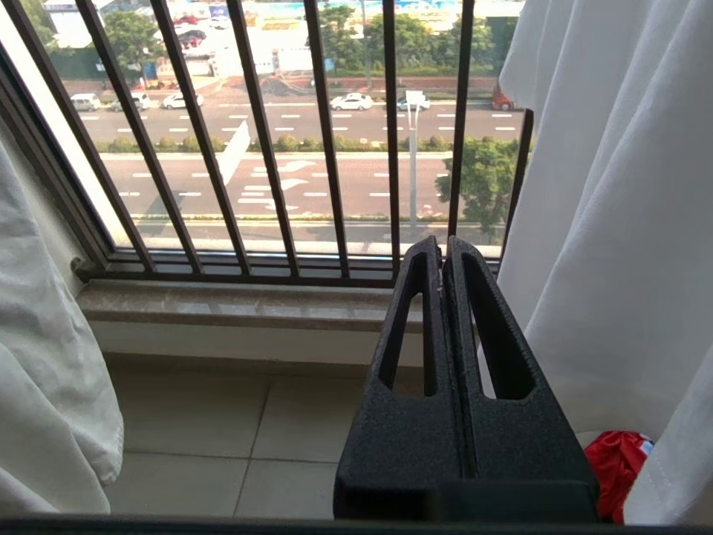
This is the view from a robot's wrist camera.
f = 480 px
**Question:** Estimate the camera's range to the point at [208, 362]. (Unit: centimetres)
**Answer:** 112.6 cm

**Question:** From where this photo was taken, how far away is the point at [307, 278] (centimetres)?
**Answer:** 101.1 cm

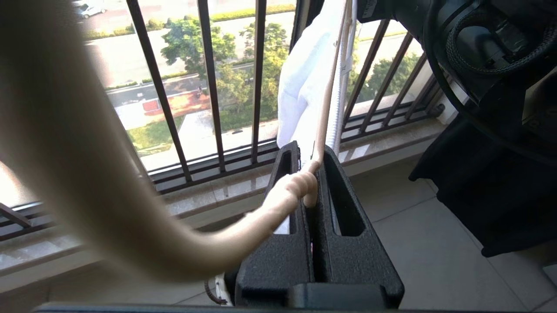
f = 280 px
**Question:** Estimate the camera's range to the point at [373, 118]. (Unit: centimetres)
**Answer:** 112.8 cm

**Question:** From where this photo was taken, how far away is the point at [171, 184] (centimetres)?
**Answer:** 84.2 cm

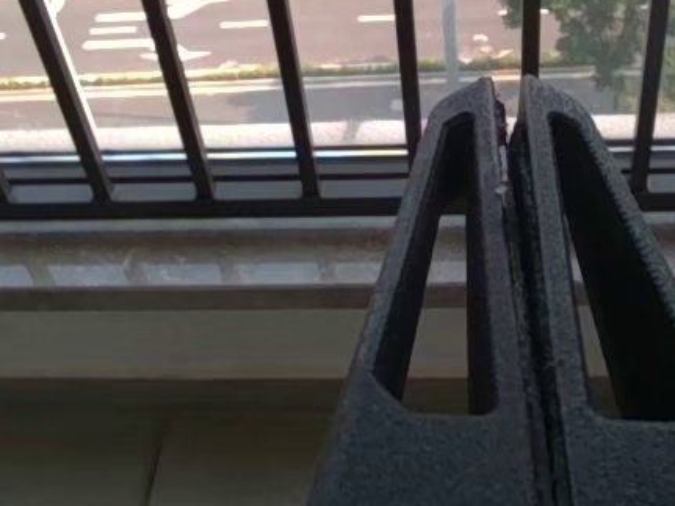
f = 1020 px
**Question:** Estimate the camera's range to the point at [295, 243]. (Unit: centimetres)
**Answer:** 132.7 cm

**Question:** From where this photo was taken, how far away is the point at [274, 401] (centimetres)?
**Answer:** 147.0 cm

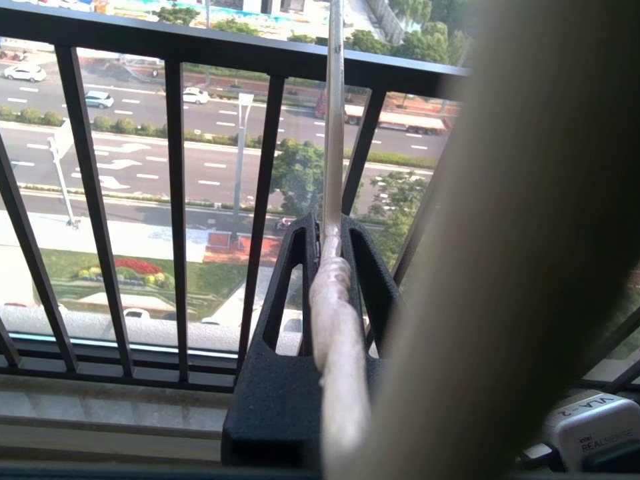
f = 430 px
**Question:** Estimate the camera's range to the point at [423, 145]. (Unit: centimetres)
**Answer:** 54.9 cm

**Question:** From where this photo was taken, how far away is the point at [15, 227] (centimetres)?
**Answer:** 58.3 cm

